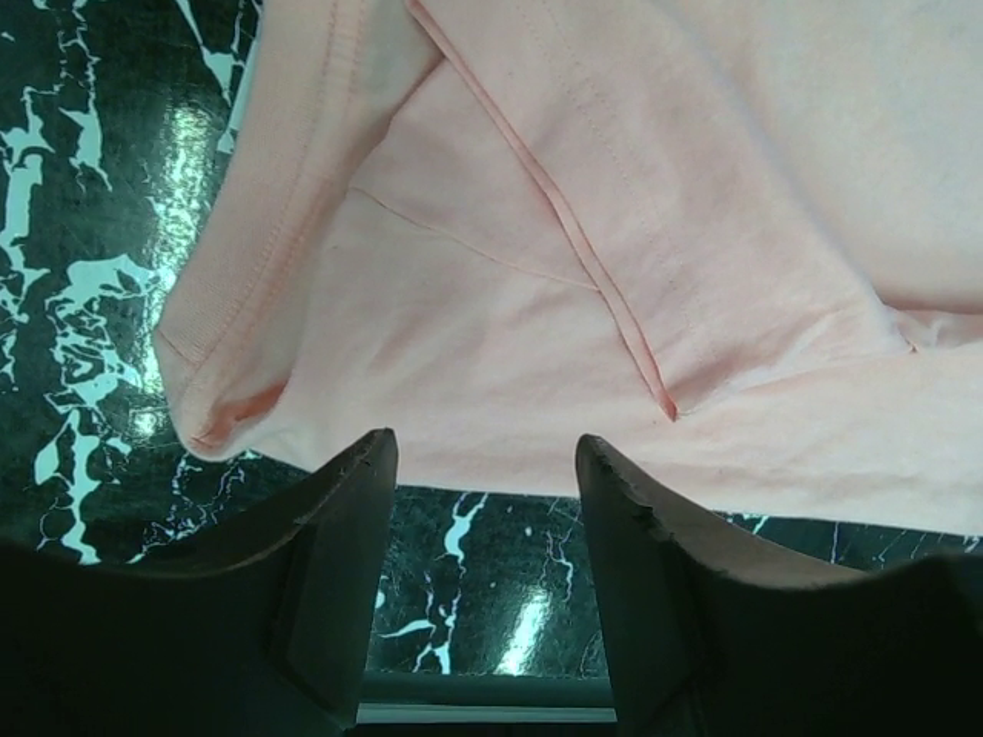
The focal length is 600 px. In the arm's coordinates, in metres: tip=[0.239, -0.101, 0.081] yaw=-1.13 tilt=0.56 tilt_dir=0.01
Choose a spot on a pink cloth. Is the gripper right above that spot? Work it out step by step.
Pink cloth: pixel (678, 231)
Going straight down, the gripper lands at: (437, 357)
Gap right in the picture ≈ 0.088 m
Gap up in the picture ≈ 0.044 m
Picture right, in the arm's axes = (cos(yaw), sin(yaw)) = (cos(-1.13), sin(-1.13)) = (0.427, -0.904)
Picture up, in the arm's axes = (-sin(yaw), cos(yaw)) = (0.904, 0.427)
Move = gap right × picture right + gap up × picture up = 0.088 × (0.427, -0.904) + 0.044 × (0.904, 0.427) = (0.077, -0.061) m
Target = tip + move = (0.239, -0.101) + (0.077, -0.061) = (0.316, -0.162) m
Length of the move = √(0.077² + (-0.061)²) = 0.098 m
Lined up (within 0.02 m)? 0.098 ≥ 0.02, so no
